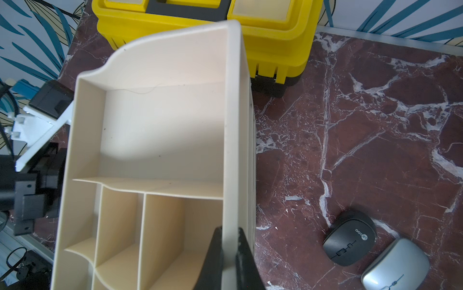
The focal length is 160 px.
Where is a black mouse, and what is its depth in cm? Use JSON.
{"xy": [349, 241], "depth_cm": 28.7}
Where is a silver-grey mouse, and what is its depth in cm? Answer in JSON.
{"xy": [398, 271], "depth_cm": 27.2}
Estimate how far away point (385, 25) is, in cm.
33.5
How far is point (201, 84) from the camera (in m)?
0.15
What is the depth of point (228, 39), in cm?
9.2
